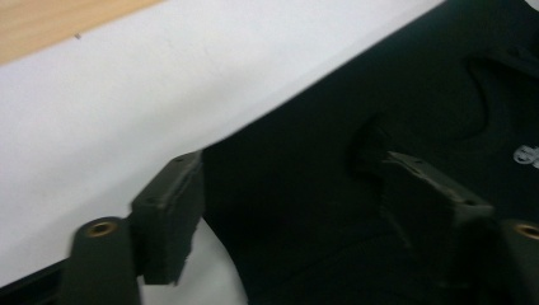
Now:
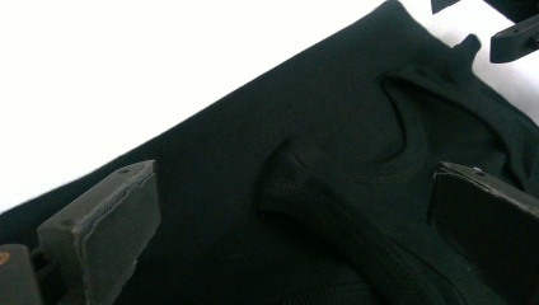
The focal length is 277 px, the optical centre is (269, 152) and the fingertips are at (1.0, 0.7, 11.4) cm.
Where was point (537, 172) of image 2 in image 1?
out of view
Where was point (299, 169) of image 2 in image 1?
[386, 140]
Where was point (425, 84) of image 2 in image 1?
[514, 65]
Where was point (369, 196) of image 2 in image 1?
[447, 167]
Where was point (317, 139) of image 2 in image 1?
[401, 116]
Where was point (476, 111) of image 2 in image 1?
out of view
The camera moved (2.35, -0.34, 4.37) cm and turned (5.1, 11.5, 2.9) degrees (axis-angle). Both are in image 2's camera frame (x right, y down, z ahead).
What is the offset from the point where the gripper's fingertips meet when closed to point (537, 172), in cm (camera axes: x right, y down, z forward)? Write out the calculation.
Match in image 1: out of view, so can't triangulate
Estimated depth ≈ 21.4 cm
Right of the camera ≈ 20.9 cm
Down from the camera ≈ 1.5 cm
From the fingertips = (right, down, depth) - fingertips = (20.9, 1.5, 21.4) - (1.0, 0.7, 11.4) = (19.9, 0.8, 10.0) cm
Between the fingers? no
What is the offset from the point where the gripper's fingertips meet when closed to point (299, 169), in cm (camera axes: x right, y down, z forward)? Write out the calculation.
Match in image 1: (386, 140)
Lens distortion: small
Without the rotation = (386, 140) rotated by (-5.1, -11.5, -2.9) degrees = (325, 161)
Disparity in x = 325 - 299 = 26 px
Pixels from centre = 325 - 269 = 56 px
Depth = (focal length * move right - pixels from centre * move ahead) / disparity = (277 * 2.35 - 56 * 4.37) / 26 = (650.95 - 244.72) / 26 = 406.23 / 26 = 15.6 cm
Right of the camera = (x - centre x) * depth / focal length = (299 - 269) * 15.6 / 277 = 1.7 cm
Down from the camera = (y - centre y) * depth / focal length = (169 - 152) * 15.6 / 277 = 1.0 cm
From the fingertips = (right, down, depth) - fingertips = (1.7, 1.0, 15.6) - (1.0, 0.7, 11.4) = (0.7, 0.3, 4.2) cm
Between the fingers? no
